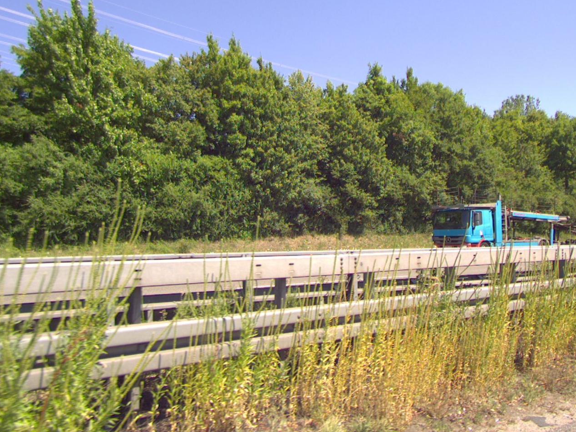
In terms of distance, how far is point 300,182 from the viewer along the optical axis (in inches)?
1197

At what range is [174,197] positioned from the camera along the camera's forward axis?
2614cm

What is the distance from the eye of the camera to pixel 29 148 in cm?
2160

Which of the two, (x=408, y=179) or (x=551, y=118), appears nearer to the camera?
(x=408, y=179)

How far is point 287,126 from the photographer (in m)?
30.1

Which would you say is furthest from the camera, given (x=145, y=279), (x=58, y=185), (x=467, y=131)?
(x=467, y=131)

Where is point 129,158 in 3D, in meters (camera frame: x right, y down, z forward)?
(-8.85, -3.07, 24.85)

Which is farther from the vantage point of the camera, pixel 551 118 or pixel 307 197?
pixel 551 118

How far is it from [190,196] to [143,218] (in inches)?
120

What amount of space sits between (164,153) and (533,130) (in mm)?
45906

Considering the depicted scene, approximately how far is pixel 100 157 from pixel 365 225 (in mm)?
19842

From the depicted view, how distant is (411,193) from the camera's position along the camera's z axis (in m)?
36.8

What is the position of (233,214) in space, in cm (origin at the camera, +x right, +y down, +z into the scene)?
(-348, -10, 2867)

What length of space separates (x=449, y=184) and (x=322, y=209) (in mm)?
14879

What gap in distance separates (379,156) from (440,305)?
1233 inches

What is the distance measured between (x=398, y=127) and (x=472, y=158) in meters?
7.93

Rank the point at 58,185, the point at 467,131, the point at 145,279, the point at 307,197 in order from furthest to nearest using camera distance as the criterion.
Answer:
the point at 467,131 > the point at 307,197 > the point at 58,185 > the point at 145,279

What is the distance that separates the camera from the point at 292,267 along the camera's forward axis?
399cm

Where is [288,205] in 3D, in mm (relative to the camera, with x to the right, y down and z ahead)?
(44, -731, 31381)

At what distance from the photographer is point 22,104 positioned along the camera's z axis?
1023 inches

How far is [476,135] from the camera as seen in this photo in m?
40.6

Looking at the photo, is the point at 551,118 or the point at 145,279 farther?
the point at 551,118

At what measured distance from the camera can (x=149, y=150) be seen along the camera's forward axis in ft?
86.9
